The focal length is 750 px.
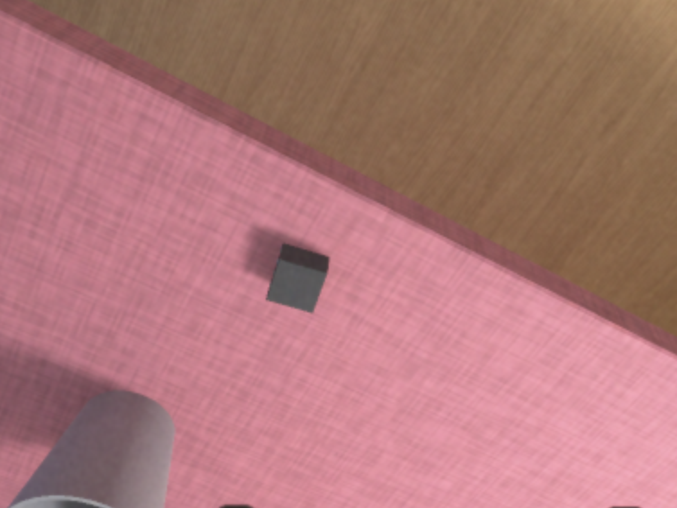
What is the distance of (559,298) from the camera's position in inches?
17.11

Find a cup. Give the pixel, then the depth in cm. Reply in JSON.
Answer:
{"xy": [103, 472], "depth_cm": 42.1}

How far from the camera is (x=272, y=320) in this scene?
454 mm

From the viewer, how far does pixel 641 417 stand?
18.78 inches

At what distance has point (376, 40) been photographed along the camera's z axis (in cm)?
108.4

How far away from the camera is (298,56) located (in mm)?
1104

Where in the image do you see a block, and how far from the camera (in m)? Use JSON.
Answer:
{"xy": [298, 279], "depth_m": 0.416}

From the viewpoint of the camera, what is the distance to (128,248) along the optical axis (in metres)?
0.434

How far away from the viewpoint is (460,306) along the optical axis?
44.1cm

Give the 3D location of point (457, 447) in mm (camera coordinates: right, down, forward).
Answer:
(81, 131, 500)

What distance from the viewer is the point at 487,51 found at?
1080 millimetres
